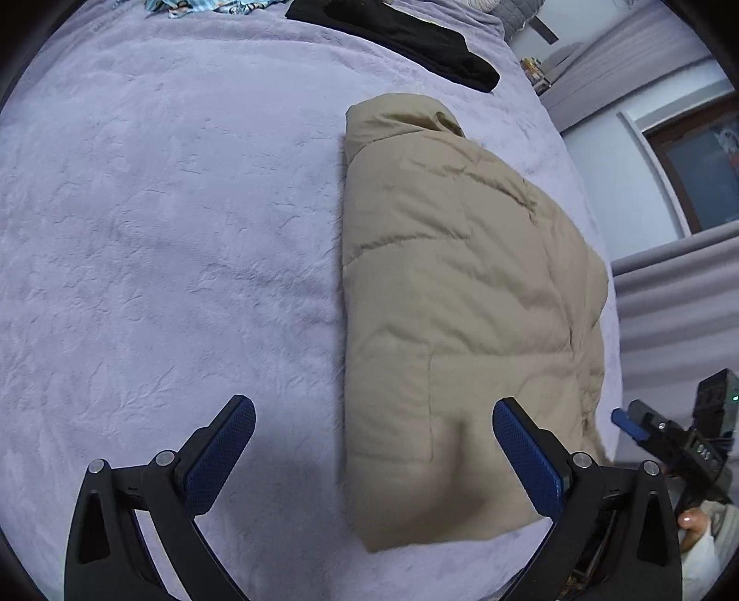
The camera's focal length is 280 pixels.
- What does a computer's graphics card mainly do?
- It renders images for the display.
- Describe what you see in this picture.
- A robot gripper's open jaws are over a bed where a folded quilted item and some other fabric lie, with another gripper held by a hand at the right.
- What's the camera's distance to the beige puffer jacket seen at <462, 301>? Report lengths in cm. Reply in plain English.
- 17.0 cm.
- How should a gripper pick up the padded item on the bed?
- Pinch a fold of the fabric near an edge and lift slowly so it doesn't slip.
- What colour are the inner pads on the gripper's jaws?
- The pads are dark blue.
